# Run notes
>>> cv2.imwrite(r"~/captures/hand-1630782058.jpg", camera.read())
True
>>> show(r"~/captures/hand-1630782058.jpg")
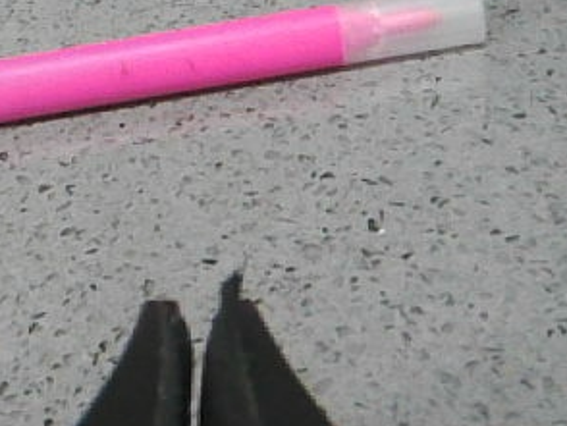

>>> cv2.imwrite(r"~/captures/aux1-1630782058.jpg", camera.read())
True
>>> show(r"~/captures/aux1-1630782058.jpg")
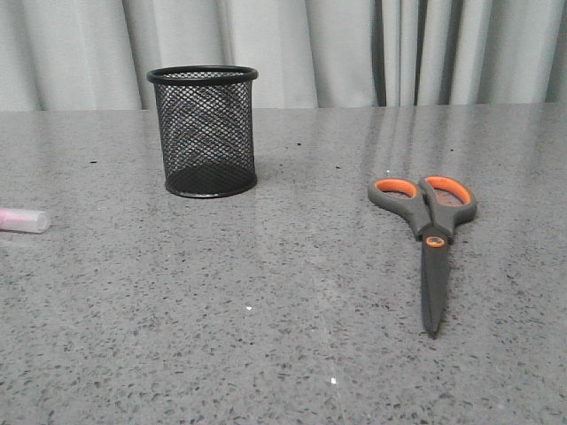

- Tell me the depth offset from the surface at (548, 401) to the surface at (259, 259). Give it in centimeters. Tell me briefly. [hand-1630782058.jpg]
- By about 2.8 centimetres.
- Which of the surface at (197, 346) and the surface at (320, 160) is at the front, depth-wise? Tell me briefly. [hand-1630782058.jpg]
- the surface at (197, 346)
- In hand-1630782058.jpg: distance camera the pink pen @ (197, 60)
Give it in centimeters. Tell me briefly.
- 22.5 centimetres or so.
